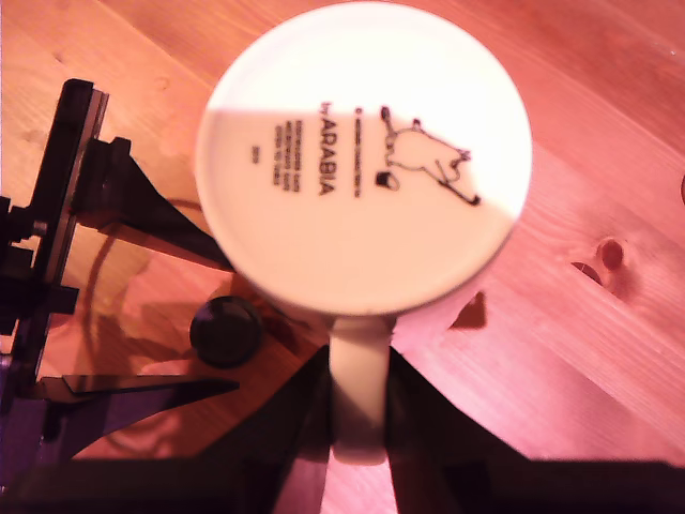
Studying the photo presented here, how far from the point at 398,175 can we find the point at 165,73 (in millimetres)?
271

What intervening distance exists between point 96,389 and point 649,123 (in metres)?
0.321

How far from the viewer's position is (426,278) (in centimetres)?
8.6

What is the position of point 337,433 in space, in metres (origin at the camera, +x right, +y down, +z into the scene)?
(-0.003, 0.040, 0.110)

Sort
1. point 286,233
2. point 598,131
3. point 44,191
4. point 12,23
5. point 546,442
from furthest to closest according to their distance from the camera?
point 12,23 > point 598,131 > point 546,442 > point 44,191 > point 286,233

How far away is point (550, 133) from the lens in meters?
0.294

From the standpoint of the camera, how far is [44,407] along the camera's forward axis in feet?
0.546

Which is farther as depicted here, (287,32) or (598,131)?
(598,131)

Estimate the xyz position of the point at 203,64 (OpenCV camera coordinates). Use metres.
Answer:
(-0.092, -0.122, 0.310)

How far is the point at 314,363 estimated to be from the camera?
11.7 cm

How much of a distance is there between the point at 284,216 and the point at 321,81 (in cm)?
3.0

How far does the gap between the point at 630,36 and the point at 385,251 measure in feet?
0.990

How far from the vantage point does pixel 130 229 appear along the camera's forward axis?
0.209 metres

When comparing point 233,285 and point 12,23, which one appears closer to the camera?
point 233,285

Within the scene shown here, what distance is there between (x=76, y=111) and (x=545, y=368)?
260mm

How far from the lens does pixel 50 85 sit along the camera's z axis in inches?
12.25

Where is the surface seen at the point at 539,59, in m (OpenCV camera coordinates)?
(0.117, -0.122, 0.301)

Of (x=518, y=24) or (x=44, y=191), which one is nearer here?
(x=44, y=191)

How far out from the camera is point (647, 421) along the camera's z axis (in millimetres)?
264

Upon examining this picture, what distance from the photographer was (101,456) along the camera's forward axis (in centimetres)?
27.4

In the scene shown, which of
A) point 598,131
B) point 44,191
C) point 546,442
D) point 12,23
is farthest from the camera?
point 12,23

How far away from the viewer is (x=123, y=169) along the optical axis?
7.51 inches

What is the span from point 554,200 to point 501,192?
21.9 cm
